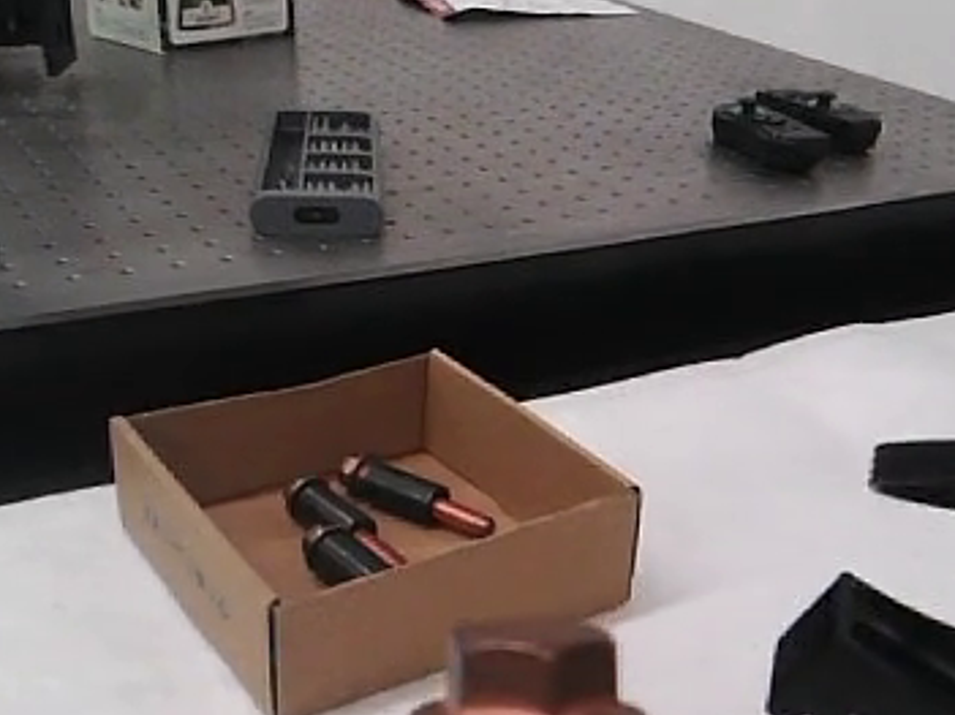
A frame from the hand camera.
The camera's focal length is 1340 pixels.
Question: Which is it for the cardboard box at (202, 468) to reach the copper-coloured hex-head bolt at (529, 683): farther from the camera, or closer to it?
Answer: closer

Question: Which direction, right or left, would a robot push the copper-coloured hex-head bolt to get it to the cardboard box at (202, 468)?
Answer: left

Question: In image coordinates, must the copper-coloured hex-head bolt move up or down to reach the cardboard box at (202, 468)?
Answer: up

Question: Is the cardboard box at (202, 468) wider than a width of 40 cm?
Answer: no

